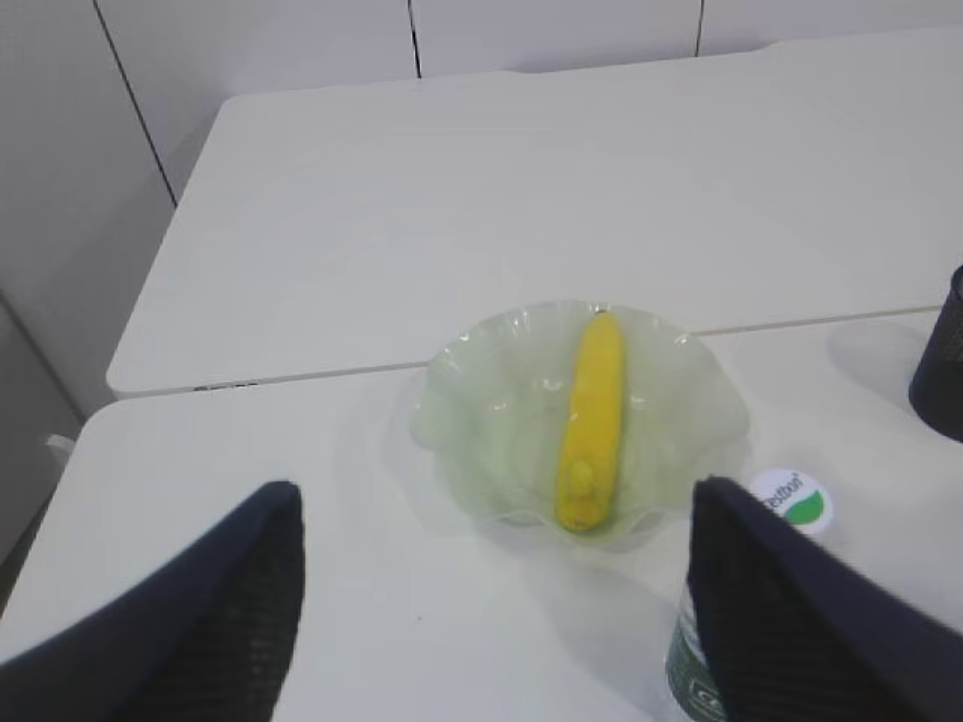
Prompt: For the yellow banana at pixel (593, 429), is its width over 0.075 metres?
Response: no

